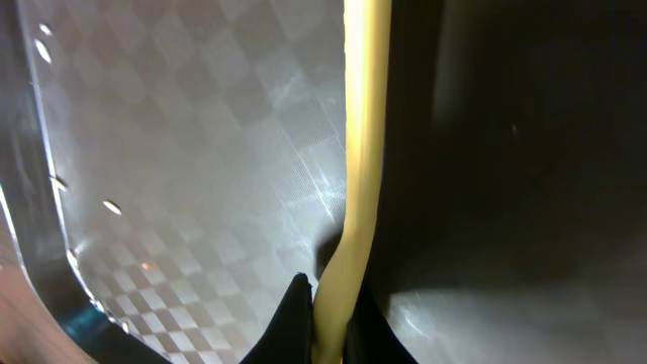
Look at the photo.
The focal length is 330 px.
Which is the more faraway one, the spot at (525, 278) or the spot at (39, 252)?

the spot at (39, 252)

what is distance of the spot at (360, 217) to the camera
No need to be exact. Don't use digits.

seven centimetres

Depth to the spot at (225, 328), please. No need to be exact. Don't use digits.

thirteen centimetres

What's the camera depth reading for the spot at (562, 293)? No need to be exact. Don't use digits.

seven centimetres

Distance of the spot at (62, 171) from the lens? No need to be exact. Don't use digits.

fourteen centimetres

distance from the spot at (225, 328) to the spot at (525, 278)? No need to be exact. Don't use digits.

eleven centimetres

